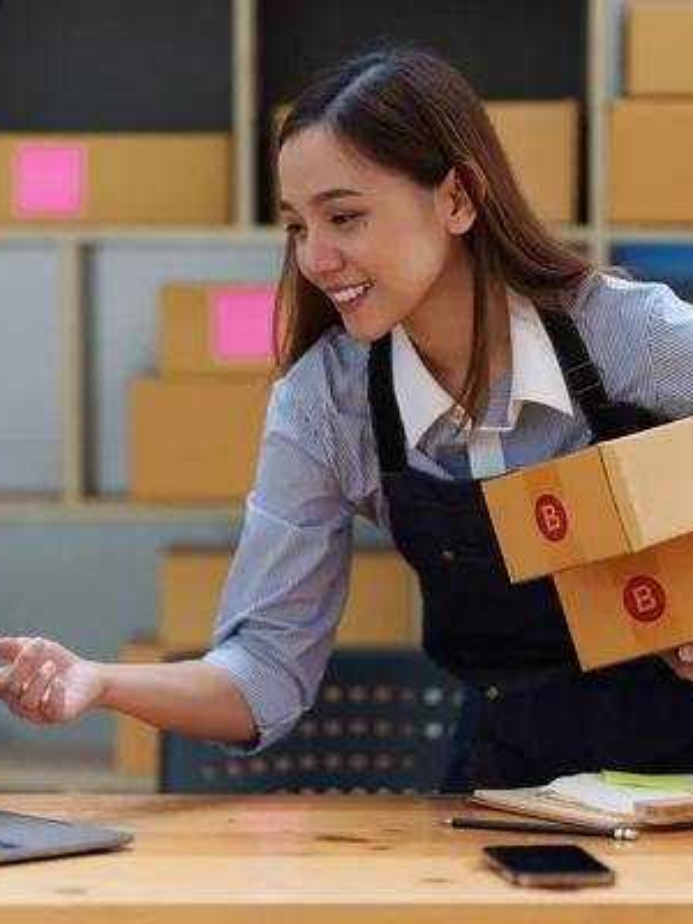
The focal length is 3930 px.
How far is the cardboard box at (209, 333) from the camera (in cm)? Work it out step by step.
Edge pixels: (159, 328), (272, 328)
Real span parallel to the image plane ~ 17.8 cm
Apparent span = 272 - 159 = 113 px
Depth = focal length * real span / apparent span = 3930 * 17.8 / 113 = 619.1 cm
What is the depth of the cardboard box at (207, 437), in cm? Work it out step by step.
Edge pixels: (130, 437), (261, 437)
Real span parallel to the image plane ~ 20.6 cm
Apparent span = 261 - 130 = 131 px
Depth = focal length * real span / apparent span = 3930 * 20.6 / 131 = 618.0 cm
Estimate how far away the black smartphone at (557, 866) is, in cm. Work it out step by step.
Edge pixels: (487, 866), (607, 866)
Real span parallel to the image plane ~ 8.4 cm
Apparent span = 607 - 487 = 120 px
Depth = focal length * real span / apparent span = 3930 * 8.4 / 120 = 275.1 cm
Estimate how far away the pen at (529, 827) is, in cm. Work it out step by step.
Edge pixels: (444, 821), (638, 835)
Real span parallel to the image plane ~ 15.4 cm
Apparent span = sqrt((638 - 444)**2 + (835 - 821)**2) = 195 px
Depth = focal length * real span / apparent span = 3930 * 15.4 / 195 = 310.4 cm
